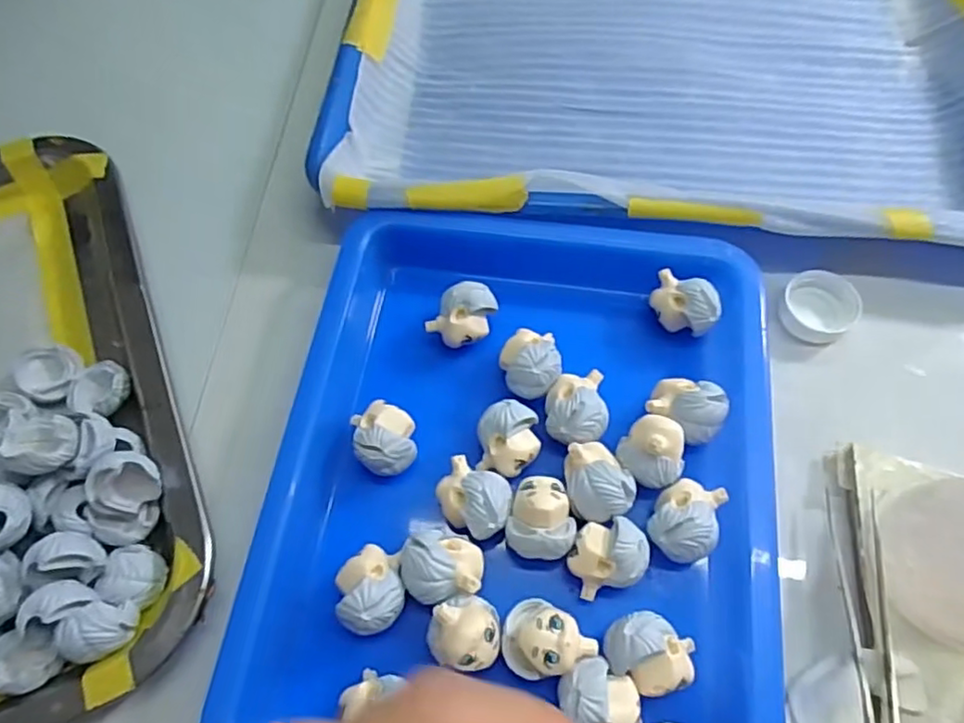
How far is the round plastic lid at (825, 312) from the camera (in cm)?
27.4
